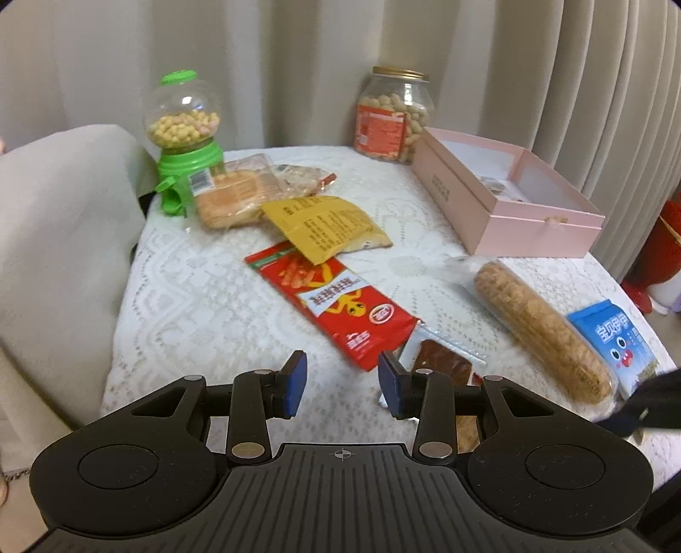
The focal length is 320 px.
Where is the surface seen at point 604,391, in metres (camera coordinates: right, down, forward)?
(0.184, 0.080, 0.159)

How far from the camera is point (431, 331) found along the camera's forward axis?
0.22 metres

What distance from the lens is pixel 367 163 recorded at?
428 millimetres

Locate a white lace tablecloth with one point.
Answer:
[238, 297]

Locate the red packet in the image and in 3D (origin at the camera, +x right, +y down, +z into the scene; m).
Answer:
(336, 306), at (-0.006, 0.020, 0.220)

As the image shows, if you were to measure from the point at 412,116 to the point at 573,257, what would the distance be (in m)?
0.29

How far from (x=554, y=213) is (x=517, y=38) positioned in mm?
361

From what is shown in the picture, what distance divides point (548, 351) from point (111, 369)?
1.018ft

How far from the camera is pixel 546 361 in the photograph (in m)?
0.20

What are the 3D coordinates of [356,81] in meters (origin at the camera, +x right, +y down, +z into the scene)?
(0.019, -0.295, 0.415)

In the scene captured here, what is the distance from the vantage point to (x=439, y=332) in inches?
8.88

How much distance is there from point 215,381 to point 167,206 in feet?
0.68

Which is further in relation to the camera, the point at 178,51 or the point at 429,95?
the point at 429,95

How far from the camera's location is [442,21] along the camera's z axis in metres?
0.35

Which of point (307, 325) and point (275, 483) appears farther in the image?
point (307, 325)

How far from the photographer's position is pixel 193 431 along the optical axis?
0.225ft

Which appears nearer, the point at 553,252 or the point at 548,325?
the point at 548,325

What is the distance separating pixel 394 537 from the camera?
0.04 meters

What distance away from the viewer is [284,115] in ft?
1.47

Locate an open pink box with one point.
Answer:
[506,199]
